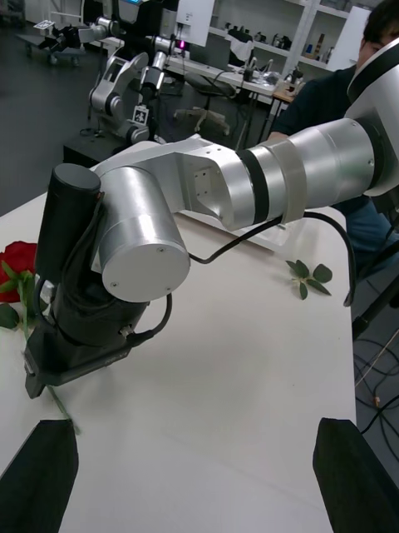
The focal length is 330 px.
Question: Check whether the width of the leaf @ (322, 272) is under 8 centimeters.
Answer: yes

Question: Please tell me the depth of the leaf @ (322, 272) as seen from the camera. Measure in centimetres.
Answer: approx. 74.8 centimeters

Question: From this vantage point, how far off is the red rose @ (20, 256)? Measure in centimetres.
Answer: approx. 49.0 centimeters

